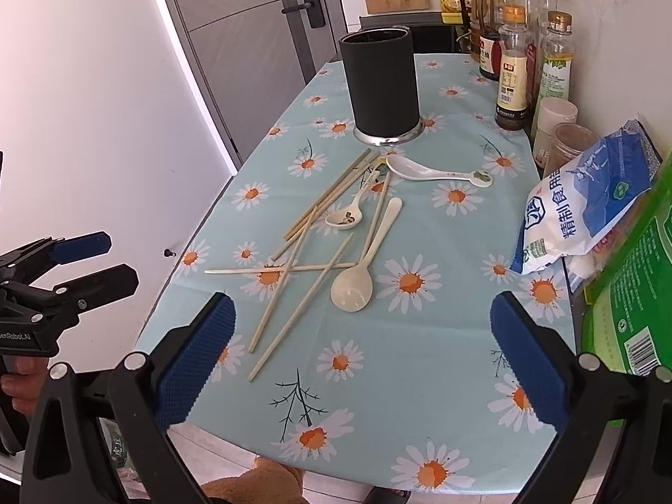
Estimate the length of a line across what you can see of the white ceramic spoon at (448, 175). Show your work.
Actual size ≈ 13.8 cm
Edge pixels: (387, 164), (491, 183)
Size in pixels = √((491 - 387)² + (183 - 164)²) = 106 px
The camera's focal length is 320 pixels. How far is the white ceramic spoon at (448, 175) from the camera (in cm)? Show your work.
Depth = focal length · actual size / size in pixels = 320 · 13.8 / 106 = 41.7 cm
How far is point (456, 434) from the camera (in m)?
0.19
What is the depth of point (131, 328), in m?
1.19
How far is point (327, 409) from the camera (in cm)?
22.8
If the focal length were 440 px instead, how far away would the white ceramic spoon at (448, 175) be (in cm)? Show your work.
Depth = focal length · actual size / size in pixels = 440 · 13.8 / 106 = 57.3 cm
